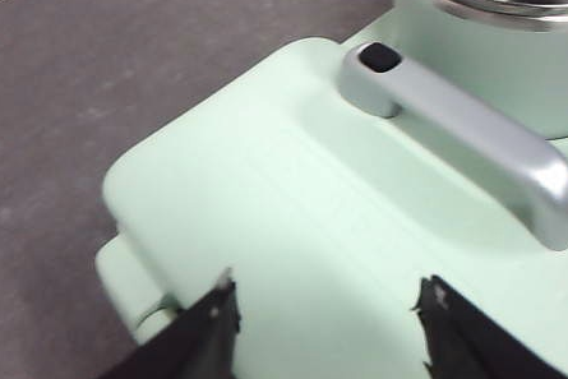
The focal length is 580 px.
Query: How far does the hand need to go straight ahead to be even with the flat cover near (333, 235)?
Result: 0.138 meters.
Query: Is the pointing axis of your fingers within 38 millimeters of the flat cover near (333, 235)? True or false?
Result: False.
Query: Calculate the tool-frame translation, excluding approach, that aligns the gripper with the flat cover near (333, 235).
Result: Right: 0.001 meters and down: 0.059 meters.
